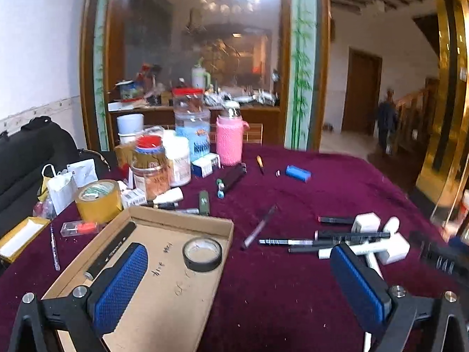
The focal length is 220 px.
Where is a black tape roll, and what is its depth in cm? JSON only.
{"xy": [202, 254], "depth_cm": 30.8}
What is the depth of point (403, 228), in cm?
37.5
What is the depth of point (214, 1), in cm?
109.2
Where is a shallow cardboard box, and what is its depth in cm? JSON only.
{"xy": [156, 295], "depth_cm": 23.9}
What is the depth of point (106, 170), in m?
1.116
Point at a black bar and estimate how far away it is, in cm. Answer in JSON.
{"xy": [232, 177], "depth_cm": 55.1}
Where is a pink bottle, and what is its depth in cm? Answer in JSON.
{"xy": [229, 140], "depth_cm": 61.4}
